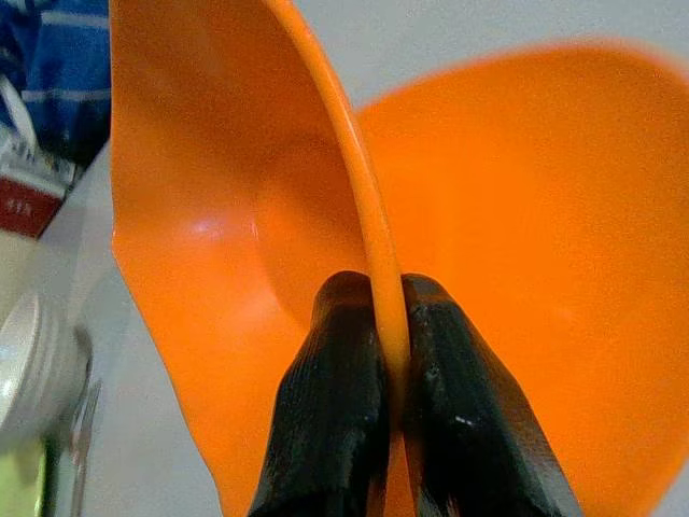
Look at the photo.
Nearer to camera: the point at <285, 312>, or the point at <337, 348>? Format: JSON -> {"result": "point at <337, 348>"}
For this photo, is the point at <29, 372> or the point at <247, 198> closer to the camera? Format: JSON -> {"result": "point at <247, 198>"}
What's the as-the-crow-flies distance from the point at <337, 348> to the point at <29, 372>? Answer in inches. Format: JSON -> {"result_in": 15.0}
